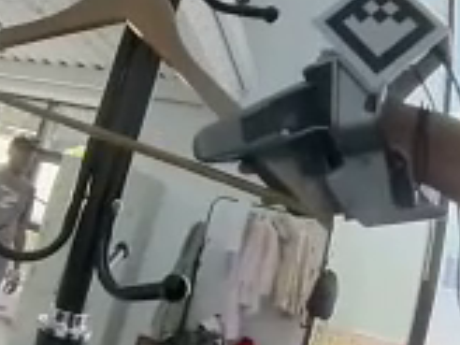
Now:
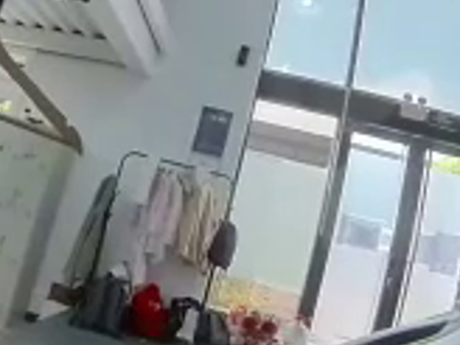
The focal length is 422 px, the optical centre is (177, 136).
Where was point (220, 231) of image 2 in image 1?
[319, 280]
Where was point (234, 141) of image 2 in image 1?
hidden
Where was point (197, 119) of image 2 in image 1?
hidden
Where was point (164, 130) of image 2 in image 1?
hidden
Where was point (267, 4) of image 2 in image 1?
hidden
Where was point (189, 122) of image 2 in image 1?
hidden
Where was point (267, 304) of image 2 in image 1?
out of view
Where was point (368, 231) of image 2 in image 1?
out of view
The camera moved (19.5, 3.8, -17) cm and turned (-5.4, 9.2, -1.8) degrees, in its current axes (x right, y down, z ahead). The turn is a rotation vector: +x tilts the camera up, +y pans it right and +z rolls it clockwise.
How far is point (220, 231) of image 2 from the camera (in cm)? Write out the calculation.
In image 1: (319, 280)
Lens distortion: too large to triangulate
Estimated depth ≈ 354.9 cm
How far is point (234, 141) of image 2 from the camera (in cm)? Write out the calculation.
In image 1: hidden, so can't triangulate
Estimated depth ≈ 391.4 cm
